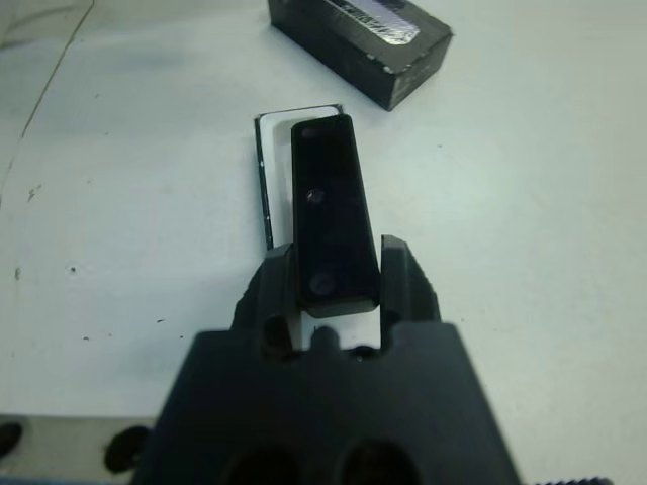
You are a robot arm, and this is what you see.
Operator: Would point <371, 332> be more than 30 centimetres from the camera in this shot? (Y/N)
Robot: N.
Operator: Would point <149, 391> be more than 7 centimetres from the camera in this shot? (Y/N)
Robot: Y.
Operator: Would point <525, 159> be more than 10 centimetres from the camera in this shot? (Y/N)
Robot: Y.
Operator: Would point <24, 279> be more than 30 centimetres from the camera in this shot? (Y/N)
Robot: N.
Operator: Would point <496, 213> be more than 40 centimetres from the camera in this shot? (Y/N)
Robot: N.
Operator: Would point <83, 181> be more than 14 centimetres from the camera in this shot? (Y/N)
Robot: Y.
